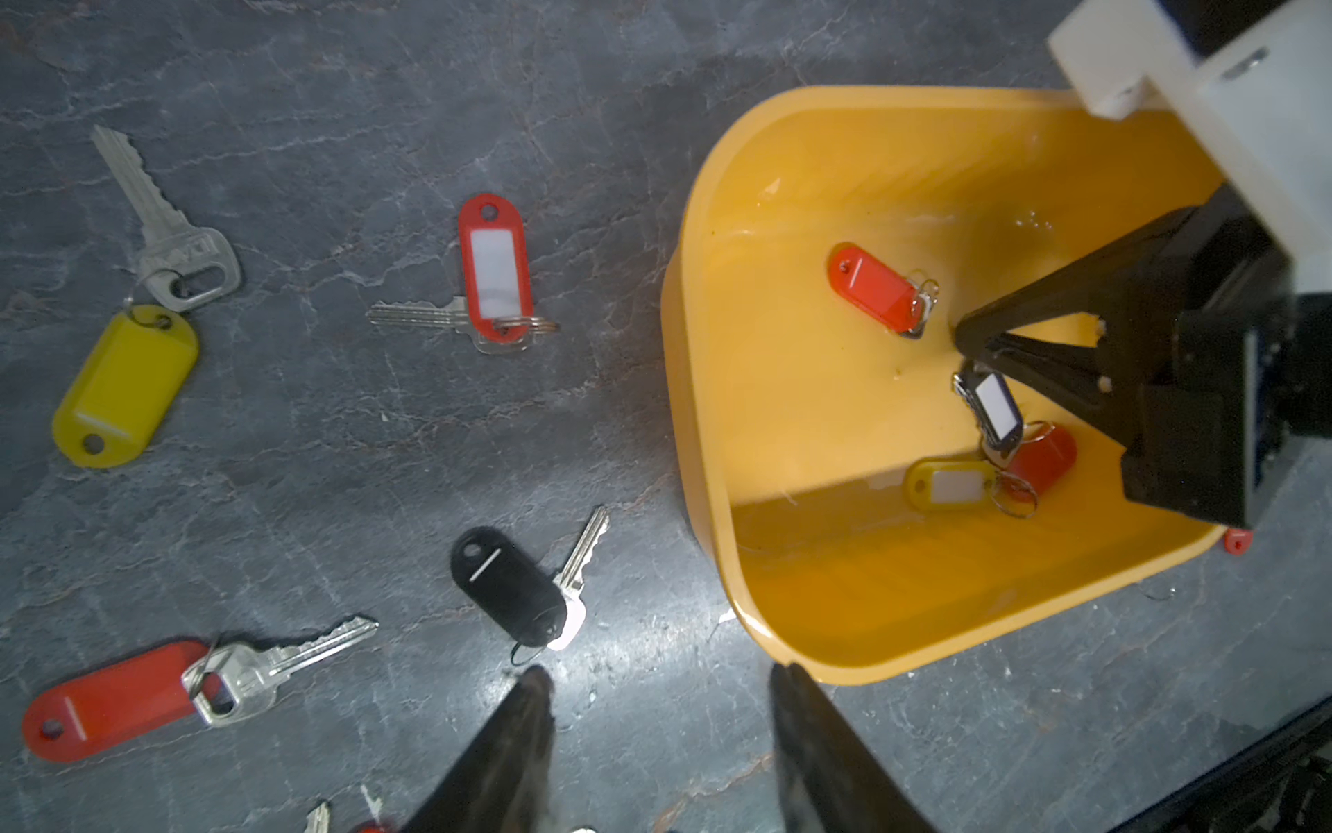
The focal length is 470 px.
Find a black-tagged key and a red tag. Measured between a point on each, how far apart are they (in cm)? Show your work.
Black-tagged key: pixel (497, 574), depth: about 17.0 cm
Red tag: pixel (492, 241), depth: about 16.7 cm
Gap in the image plane: about 11.2 cm
Depth gap = 17.0 - 16.7 = 0.3 cm
Total distance = sqrt(gap in the image plane^2 + depth gap^2) = sqrt(11.2^2 + 0.3^2) = 11.2 cm
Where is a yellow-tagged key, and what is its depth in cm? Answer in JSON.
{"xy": [136, 368], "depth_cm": 13.9}
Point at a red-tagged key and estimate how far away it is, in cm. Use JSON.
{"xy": [122, 701], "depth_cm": 14.2}
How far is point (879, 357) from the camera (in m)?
0.21
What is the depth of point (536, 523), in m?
0.18
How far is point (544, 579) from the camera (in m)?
0.17
